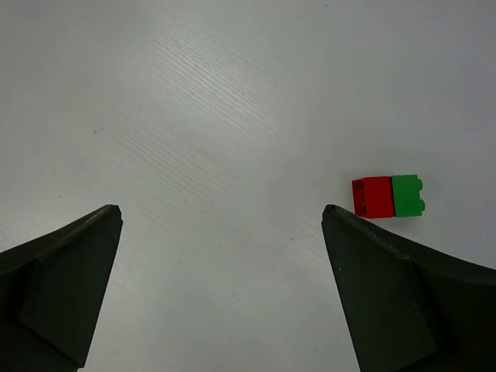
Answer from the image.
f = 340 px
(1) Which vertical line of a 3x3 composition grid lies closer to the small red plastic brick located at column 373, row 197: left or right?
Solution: Right.
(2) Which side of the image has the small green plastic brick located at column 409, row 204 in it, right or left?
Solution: Right.
